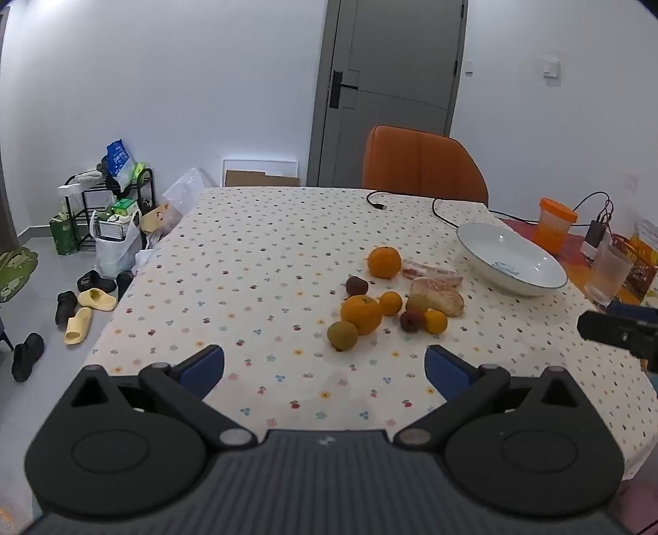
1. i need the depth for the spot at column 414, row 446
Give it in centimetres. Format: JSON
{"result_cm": 5.7}
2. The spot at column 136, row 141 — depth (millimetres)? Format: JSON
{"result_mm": 1528}
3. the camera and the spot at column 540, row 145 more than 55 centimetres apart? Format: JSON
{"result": true}
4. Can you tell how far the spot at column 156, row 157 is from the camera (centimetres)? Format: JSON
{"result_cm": 161.3}
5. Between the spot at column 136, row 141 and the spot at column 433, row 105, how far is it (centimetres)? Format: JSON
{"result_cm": 189.5}
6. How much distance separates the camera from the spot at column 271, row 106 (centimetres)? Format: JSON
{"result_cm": 158.0}
